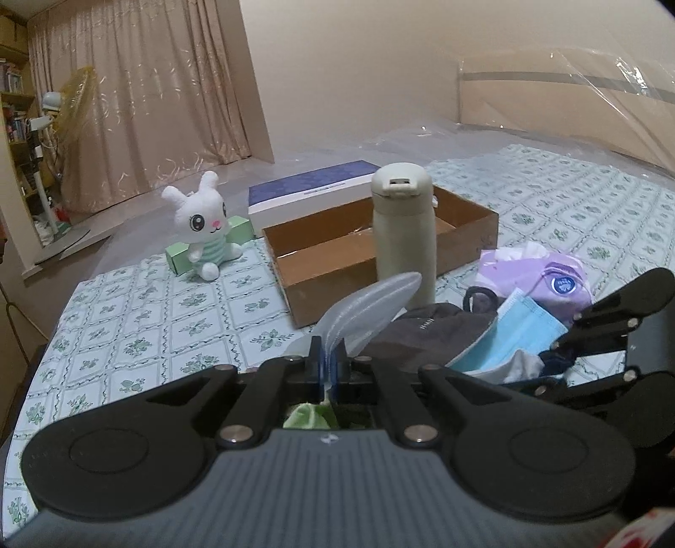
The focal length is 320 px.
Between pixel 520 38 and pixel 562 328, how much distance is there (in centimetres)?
178.8

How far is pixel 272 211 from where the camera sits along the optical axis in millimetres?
662

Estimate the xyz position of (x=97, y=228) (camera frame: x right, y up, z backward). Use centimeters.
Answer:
(-118.5, 19.6, -128.3)

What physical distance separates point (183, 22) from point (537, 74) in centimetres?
217.0

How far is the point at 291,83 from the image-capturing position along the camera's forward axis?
1.300 metres

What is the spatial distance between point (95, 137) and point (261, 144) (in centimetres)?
121.4

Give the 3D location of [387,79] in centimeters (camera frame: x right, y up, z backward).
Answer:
(31.7, 101.7, -146.4)

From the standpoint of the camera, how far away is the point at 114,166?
1.676 m

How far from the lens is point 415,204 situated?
28.1cm

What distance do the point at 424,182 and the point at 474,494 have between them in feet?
0.897

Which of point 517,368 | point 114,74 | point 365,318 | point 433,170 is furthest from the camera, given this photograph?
point 114,74

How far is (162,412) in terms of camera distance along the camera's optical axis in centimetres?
6.1

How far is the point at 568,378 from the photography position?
0.230m

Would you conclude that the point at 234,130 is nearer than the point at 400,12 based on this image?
No

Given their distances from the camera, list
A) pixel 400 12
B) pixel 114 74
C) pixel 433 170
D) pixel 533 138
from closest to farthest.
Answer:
1. pixel 433 170
2. pixel 533 138
3. pixel 400 12
4. pixel 114 74

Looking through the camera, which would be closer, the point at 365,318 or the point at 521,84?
the point at 365,318

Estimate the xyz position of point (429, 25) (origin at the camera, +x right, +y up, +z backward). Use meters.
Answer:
(0.605, 1.447, -1.403)

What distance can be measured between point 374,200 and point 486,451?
0.894ft

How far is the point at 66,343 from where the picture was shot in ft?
1.367

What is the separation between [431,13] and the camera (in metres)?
1.366

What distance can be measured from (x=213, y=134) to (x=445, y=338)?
2070 millimetres

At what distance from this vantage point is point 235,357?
0.362 meters

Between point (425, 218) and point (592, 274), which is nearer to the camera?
point (425, 218)
